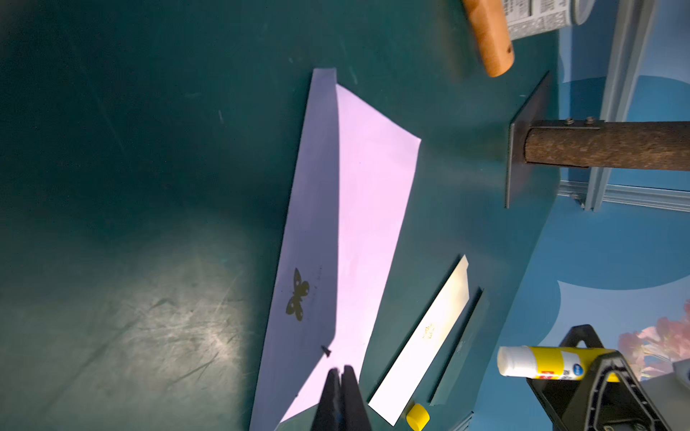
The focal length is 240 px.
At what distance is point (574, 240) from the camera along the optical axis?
0.647 meters

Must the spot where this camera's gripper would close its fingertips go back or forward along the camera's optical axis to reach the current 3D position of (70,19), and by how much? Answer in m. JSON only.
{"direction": "back", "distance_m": 0.021}

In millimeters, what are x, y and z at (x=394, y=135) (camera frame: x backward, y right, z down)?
(-181, 40, -66)

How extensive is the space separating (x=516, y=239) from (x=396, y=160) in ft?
1.539

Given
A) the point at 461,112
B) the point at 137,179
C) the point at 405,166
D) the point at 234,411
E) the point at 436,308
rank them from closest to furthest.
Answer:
the point at 137,179
the point at 234,411
the point at 405,166
the point at 461,112
the point at 436,308

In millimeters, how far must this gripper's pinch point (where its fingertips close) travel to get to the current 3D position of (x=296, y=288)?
43

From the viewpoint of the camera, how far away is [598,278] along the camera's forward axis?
24.06 inches

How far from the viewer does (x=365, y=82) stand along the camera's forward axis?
0.499ft

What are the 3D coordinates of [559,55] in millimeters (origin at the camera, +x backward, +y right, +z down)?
(-372, 337, -253)

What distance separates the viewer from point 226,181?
115mm

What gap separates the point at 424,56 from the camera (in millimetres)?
180

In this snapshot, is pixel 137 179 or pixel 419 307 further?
pixel 419 307

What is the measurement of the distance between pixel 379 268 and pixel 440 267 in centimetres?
12.4

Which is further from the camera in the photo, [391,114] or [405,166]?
[405,166]

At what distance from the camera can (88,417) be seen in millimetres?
104

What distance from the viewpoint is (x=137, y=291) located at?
104 millimetres

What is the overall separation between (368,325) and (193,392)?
0.144m

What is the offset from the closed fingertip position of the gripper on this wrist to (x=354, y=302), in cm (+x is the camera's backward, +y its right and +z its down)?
(-10.9, 1.1, 0.7)

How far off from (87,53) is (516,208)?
1.815 ft

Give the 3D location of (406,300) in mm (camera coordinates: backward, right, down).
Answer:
(-266, 72, 73)

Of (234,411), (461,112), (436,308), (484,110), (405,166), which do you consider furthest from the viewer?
(436,308)

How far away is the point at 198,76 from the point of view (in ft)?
0.322

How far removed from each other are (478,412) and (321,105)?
939mm

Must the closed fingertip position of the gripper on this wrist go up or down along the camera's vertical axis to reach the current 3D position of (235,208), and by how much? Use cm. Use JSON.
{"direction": "up", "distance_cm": 6.1}

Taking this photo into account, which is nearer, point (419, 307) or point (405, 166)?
point (405, 166)

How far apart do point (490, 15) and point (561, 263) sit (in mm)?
721

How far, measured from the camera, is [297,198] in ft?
0.434
